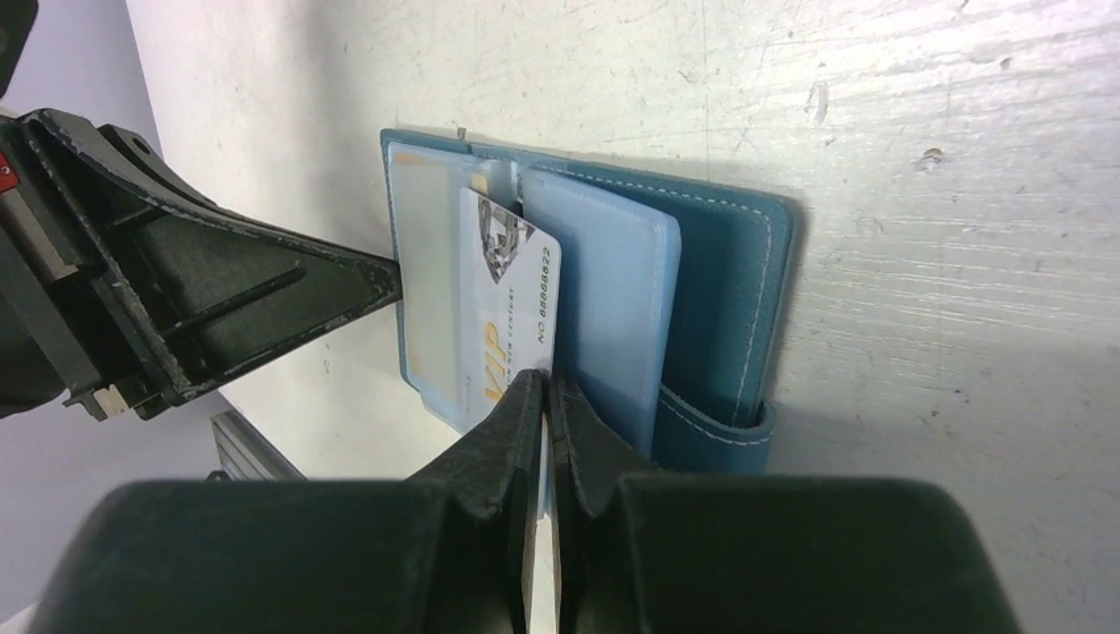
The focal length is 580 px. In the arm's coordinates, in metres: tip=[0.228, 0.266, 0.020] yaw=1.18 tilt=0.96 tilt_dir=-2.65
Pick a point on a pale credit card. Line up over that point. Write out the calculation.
Pale credit card: at (507, 251)
Going straight down, the gripper lands at: (590, 368)
Error right in the image ≈ -0.014 m
Error up in the image ≈ 0.033 m
Image right, in the arm's axes = (cos(yaw), sin(yaw)) = (cos(1.18), sin(1.18)) = (0.381, 0.925)
Image up, in the arm's axes = (-sin(yaw), cos(yaw)) = (-0.925, 0.381)
Move = error right × image right + error up × image up = -0.014 × (0.381, 0.925) + 0.033 × (-0.925, 0.381) = (-0.036, 0.000) m
Target = tip + move = (0.228, 0.266) + (-0.036, 0.000) = (0.192, 0.266) m
Length of the move = √((-0.036)² + 0.000²) = 0.036 m
Already lined up (within 0.02 m)? 0.036 ≥ 0.02, so no
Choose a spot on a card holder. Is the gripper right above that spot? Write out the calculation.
Card holder: at (713, 428)
Going straight down, the gripper lands at: (590, 368)
Error right in the image ≈ 0.045 m
Error up in the image ≈ 0.003 m
Image right, in the arm's axes = (cos(yaw), sin(yaw)) = (cos(1.18), sin(1.18)) = (0.381, 0.925)
Image up, in the arm's axes = (-sin(yaw), cos(yaw)) = (-0.925, 0.381)
Move = error right × image right + error up × image up = 0.045 × (0.381, 0.925) + 0.003 × (-0.925, 0.381) = (0.014, 0.043) m
Target = tip + move = (0.228, 0.266) + (0.014, 0.043) = (0.242, 0.309) m
Length of the move = √(0.014² + 0.043²) = 0.045 m
Lined up (within 0.02 m)? 0.045 ≥ 0.02, so no
